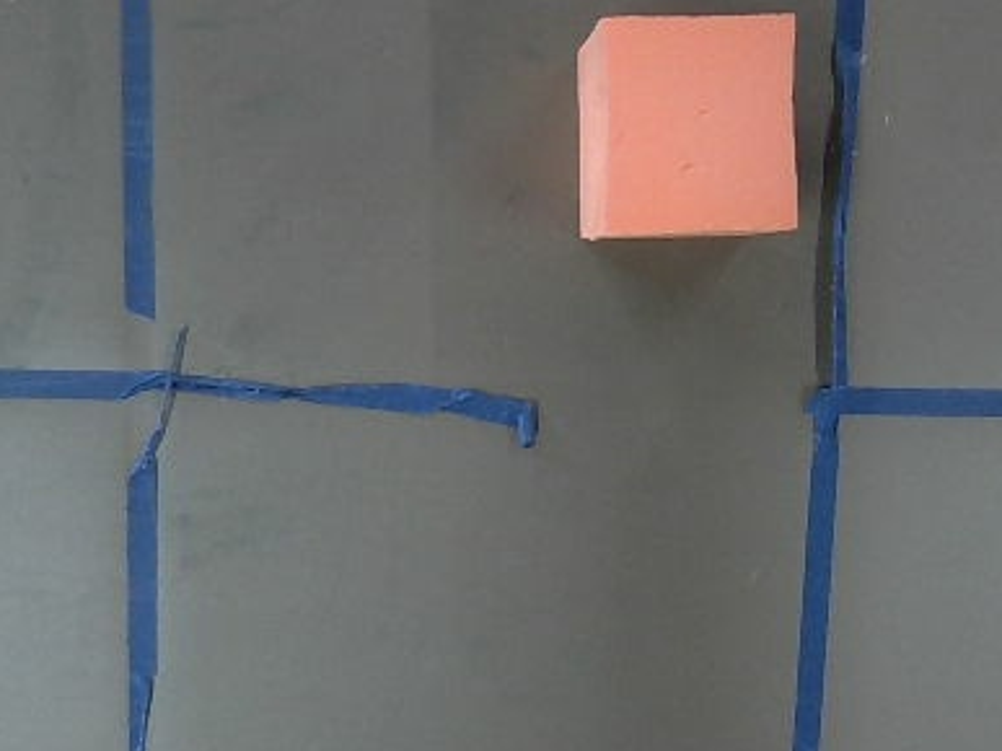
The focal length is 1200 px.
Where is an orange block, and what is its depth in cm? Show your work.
Location: (687, 97)
Endpoints: (685, 15), (689, 233)
Size in the image = sqrt((689 - 685)**2 + (233 - 15)**2) = 218 px
Actual size ~ 6.2 cm
Depth = focal length * actual size / size in the image = 1200 * 6.2 / 218 = 34.1 cm
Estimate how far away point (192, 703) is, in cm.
42.3
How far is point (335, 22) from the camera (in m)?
0.395
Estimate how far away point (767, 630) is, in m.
0.433
